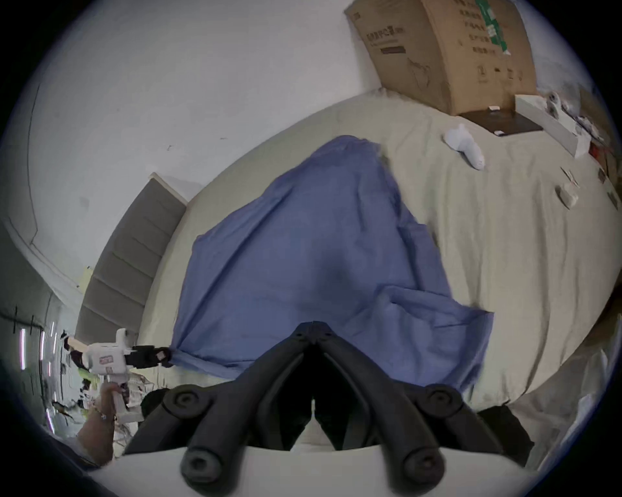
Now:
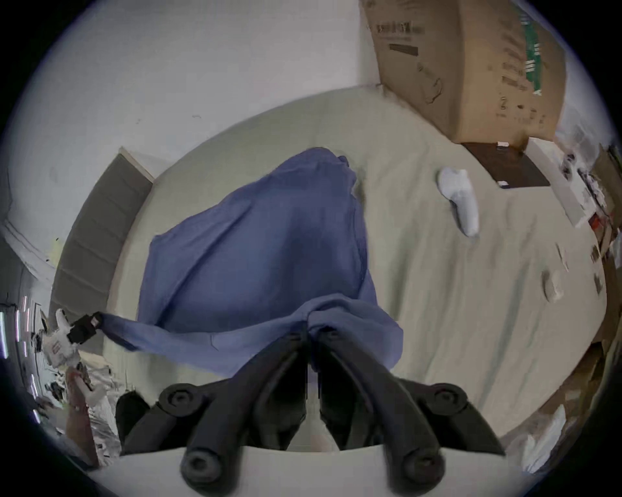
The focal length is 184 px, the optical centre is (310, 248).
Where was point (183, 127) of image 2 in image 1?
[212, 149]
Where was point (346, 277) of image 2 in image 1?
[388, 216]
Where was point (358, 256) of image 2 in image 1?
[394, 199]
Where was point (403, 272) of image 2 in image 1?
[434, 202]
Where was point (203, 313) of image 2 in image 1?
[253, 280]
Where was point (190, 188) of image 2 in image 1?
[228, 194]
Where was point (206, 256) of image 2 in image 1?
[253, 236]
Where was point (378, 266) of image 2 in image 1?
[412, 201]
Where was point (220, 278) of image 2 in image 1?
[269, 247]
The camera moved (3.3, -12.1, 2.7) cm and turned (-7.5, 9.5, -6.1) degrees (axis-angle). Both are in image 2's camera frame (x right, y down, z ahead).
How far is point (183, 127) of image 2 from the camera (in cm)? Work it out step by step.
Same point in image 1: (212, 149)
Lens distortion: too large to triangulate
Depth by eye: about 70.0 cm
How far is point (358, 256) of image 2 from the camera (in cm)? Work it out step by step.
Same point in image 1: (394, 199)
Lens distortion: too large to triangulate
Depth by eye: about 26.5 cm
